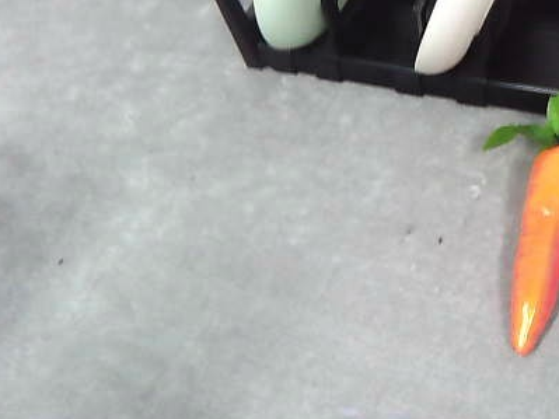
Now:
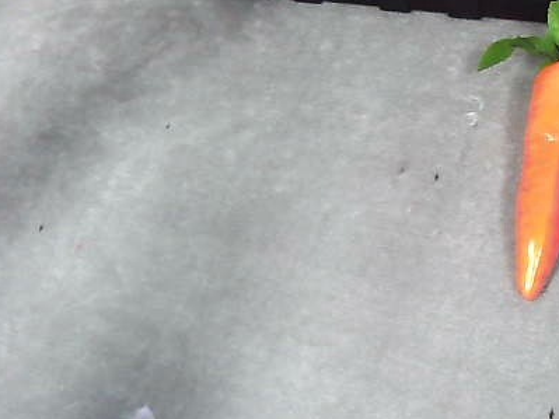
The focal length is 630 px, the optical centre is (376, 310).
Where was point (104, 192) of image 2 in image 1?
[126, 233]
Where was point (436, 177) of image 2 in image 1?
[440, 240]
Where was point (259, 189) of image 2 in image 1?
[275, 240]
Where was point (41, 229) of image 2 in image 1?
[60, 262]
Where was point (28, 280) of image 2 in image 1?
[43, 310]
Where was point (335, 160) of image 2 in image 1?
[347, 219]
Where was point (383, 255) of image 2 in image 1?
[387, 307]
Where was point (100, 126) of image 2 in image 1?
[127, 174]
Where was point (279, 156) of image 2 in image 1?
[295, 211]
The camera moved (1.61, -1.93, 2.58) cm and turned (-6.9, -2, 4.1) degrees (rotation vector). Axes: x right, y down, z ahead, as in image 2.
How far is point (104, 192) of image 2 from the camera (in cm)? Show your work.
Match in image 1: (126, 233)
Lens distortion: small
Without the rotation = (126, 233) rotated by (6.9, 2, -4.1) degrees = (139, 174)
Parallax in x = 139 - 104 = 35 px
Pixels from centre = 139 - 376 = -237 px
Depth = (focal length × move right - pixels from centre × move ahead) / parallax = (630 × 1.61 - (-237) × 2.58) / 35 = (1014.3 - (-611.46)) / 35 = 1625.76 / 35 = 46.5 cm
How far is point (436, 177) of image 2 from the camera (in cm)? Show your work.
Match in image 1: (440, 240)
Lens distortion: small
Without the rotation = (440, 240) rotated by (6.9, 2, -4.1) degrees = (456, 156)
Parallax in y = 156 - 177 = -21 px
Pixels from centre = 156 - 310 = -154 px
Depth = (focal length × move down - pixels from centre × move ahead) / parallax = (630 × (-1.93) - (-154) × 2.58) / (-21) = (-1215.9 - (-397.32)) / (-21) = -818.58 / (-21) = 39.0 cm
